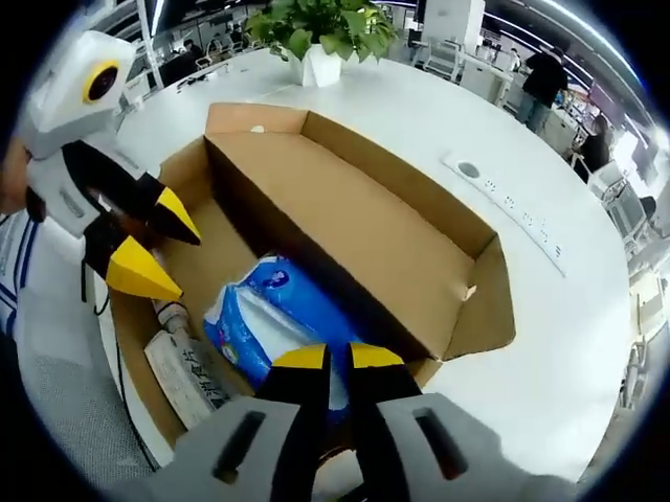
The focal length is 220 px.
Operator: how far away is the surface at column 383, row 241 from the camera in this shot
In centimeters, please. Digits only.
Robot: 15.2
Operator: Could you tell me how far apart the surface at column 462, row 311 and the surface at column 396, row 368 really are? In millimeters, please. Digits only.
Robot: 75
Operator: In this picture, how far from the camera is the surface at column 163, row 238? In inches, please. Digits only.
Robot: 8.6
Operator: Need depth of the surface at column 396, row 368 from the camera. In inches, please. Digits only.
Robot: 3.1
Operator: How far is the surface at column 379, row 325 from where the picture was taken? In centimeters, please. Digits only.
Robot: 11.7
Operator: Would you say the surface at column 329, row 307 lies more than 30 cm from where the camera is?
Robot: no
